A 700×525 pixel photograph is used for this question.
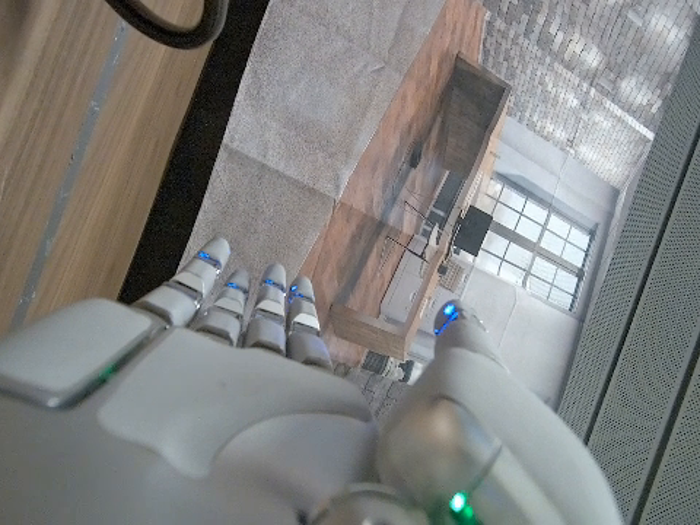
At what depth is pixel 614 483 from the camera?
1132 mm

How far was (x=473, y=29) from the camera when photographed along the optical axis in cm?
58.2

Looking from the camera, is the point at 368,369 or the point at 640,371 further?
the point at 640,371

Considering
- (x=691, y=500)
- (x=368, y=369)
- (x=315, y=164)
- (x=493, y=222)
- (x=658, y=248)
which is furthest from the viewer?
(x=658, y=248)

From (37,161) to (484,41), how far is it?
656mm

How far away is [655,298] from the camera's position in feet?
4.036

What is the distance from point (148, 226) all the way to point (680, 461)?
153.7 centimetres

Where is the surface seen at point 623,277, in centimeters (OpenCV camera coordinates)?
(104.3, 5.7, 133.0)

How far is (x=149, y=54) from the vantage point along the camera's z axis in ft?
1.021

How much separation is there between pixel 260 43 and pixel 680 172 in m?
1.608

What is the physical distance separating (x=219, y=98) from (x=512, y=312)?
63.6 cm

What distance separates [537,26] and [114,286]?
818 millimetres

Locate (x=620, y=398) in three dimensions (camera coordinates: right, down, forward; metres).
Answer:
(0.941, 0.445, 1.202)

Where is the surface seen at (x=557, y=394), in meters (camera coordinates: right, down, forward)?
(0.436, 0.260, 0.716)

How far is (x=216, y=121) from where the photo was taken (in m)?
0.489

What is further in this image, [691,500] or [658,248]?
[658,248]

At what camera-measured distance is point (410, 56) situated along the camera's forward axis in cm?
55.1

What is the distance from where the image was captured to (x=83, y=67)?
0.732 ft

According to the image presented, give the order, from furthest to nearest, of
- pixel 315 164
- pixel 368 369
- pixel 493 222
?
pixel 493 222
pixel 368 369
pixel 315 164

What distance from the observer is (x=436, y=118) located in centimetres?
57.5

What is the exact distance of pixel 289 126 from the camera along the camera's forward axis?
49.8 centimetres

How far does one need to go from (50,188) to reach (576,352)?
0.890 m

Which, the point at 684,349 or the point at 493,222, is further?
the point at 684,349
